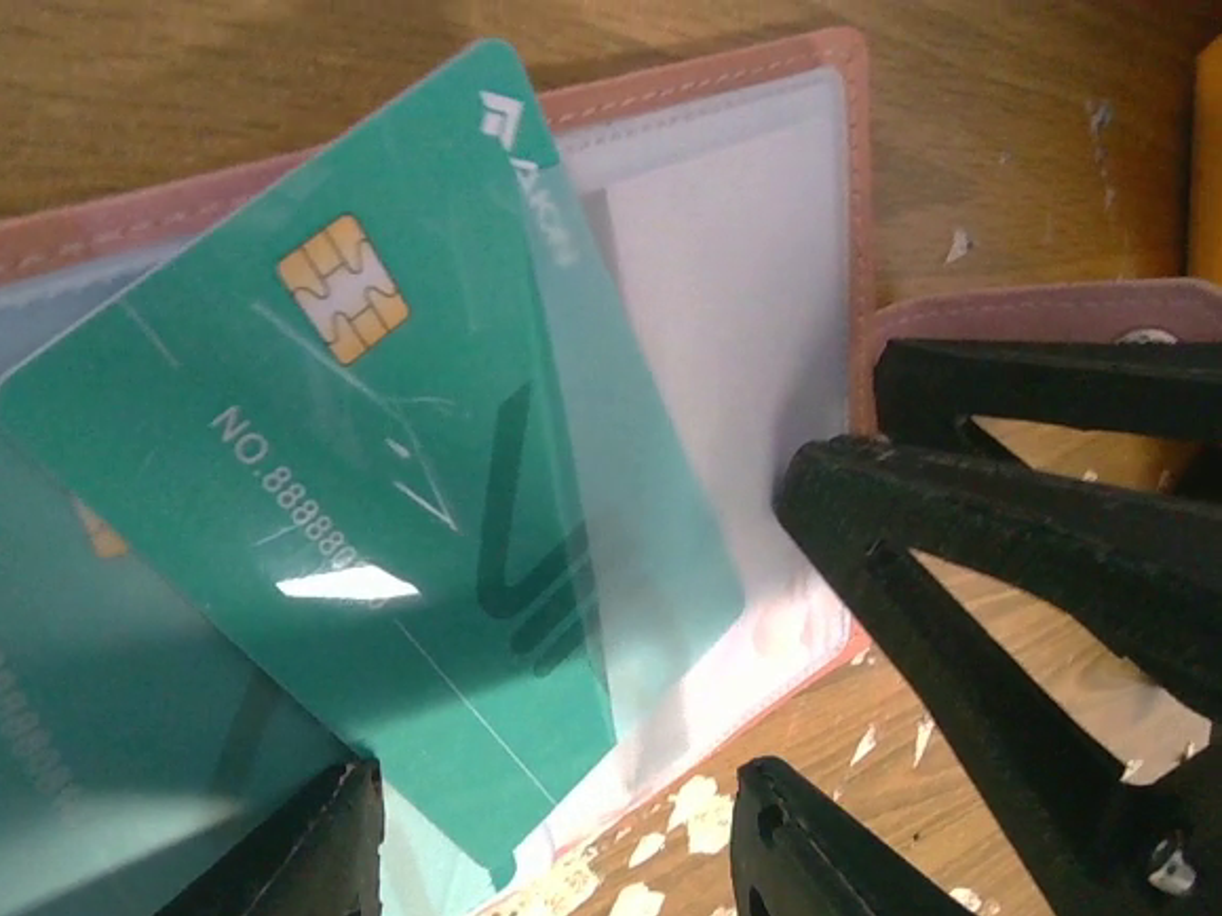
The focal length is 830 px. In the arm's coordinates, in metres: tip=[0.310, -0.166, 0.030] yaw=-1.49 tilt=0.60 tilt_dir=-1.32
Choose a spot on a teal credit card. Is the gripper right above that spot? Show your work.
Teal credit card: pixel (313, 412)
Where the gripper would land: (498, 757)
Error right in the image: about -0.020 m
Error up in the image: about 0.048 m
Image right, in the arm's axes = (cos(yaw), sin(yaw)) = (cos(-1.49), sin(-1.49)) = (0.081, -0.997)
Image up, in the arm's axes = (-sin(yaw), cos(yaw)) = (0.997, 0.081)
Move = error right * image right + error up * image up = -0.020 * (0.081, -0.997) + 0.048 * (0.997, 0.081) = (0.046, 0.024) m
New position = tip + move = (0.310, -0.166) + (0.046, 0.024) = (0.356, -0.142) m
Length of the move = sqrt(0.046^2 + 0.024^2) = 0.052 m
Lined up (within 0.02 m)? 0.052 >= 0.02, so no
